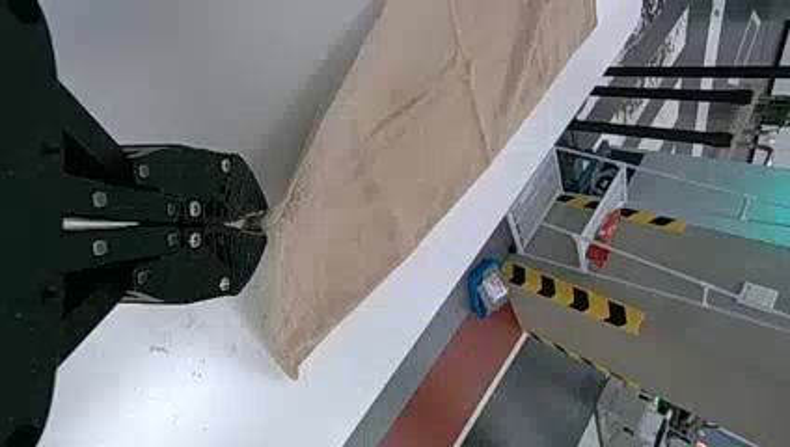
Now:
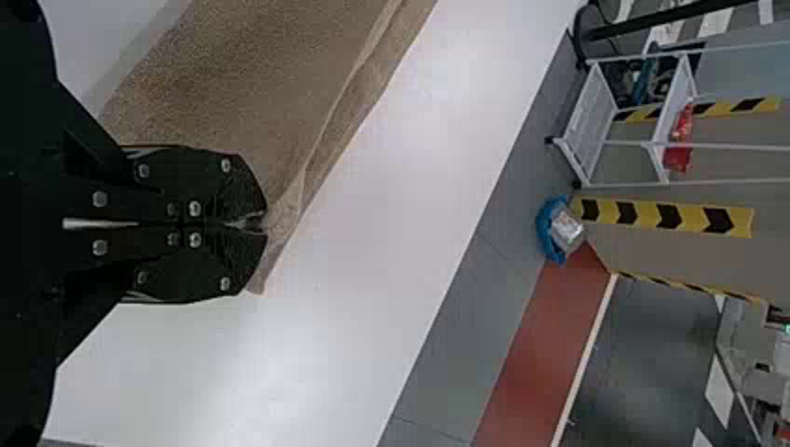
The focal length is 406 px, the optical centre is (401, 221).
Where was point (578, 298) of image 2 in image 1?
[489, 349]
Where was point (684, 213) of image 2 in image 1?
[592, 300]
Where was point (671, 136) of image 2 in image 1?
[597, 234]
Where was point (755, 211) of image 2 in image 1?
[645, 315]
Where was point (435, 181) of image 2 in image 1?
[393, 311]
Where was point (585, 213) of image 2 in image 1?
[514, 277]
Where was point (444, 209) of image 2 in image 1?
[395, 331]
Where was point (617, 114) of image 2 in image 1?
[561, 196]
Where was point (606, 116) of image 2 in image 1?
[551, 195]
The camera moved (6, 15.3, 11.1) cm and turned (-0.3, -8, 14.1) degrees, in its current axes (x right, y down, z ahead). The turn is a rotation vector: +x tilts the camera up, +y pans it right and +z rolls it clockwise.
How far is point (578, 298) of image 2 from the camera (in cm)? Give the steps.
Same point in image 1: (489, 349)
Lens distortion: small
With the camera's turn undone = (489, 349) rotated by (0.3, 8, -14.1) degrees = (580, 319)
Shift in y = 319 - 298 = 21 px
Pixels from centre = 319 - 221 = 98 px
Depth = (focal length · move down - pixels from centre · move ahead) / shift = (406 · 15.3 - 98 · 11.1) / 21 = (6211.8 - 1087.8) / 21 = 5124 / 21 = 244.0 cm
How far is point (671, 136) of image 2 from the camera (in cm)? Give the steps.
Same point in image 1: (597, 234)
Lens distortion: small
With the camera's turn undone = (597, 234) rotated by (0.3, 8, -14.1) degrees = (669, 173)
Shift in y = 173 - 136 = 37 px
Pixels from centre = 173 - 221 = -48 px
Depth = (focal length · move down - pixels from centre · move ahead) / shift = (406 · 15.3 - (-48) · 11.1) / 37 = (6211.8 - (-532.8)) / 37 = 6744.6 / 37 = 182.3 cm
